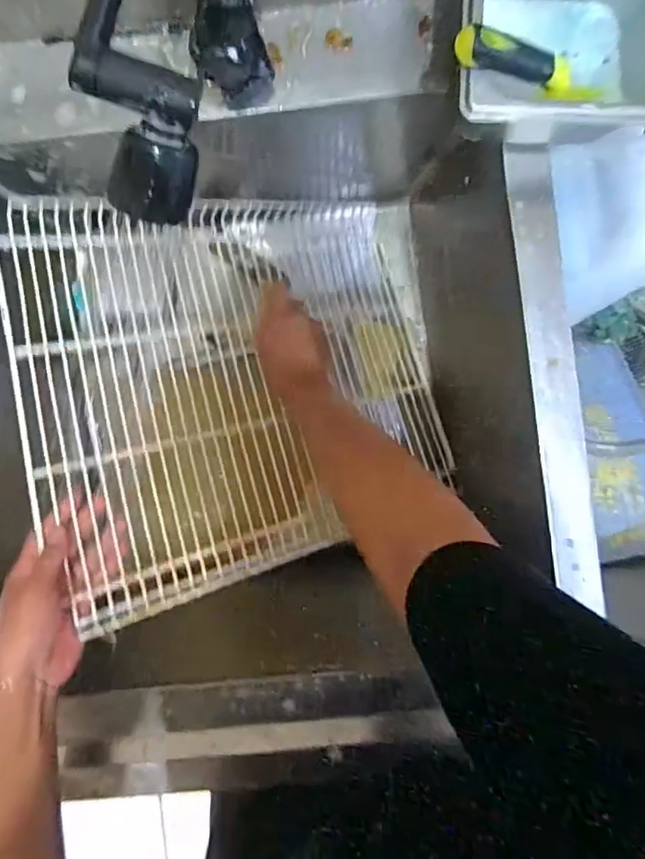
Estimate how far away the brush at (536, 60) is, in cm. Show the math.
Edges: (454, 39), (603, 93)
Real size parallel to the image plane ≈ 11.2 cm
Size in the image = √((603 − 454)² + (93 − 39)²) = 158 px
Focal length ≈ 510 px
Distance from the camera = focal length × real size / size in the image = 510 × 11.2 / 158 = 36.2 cm
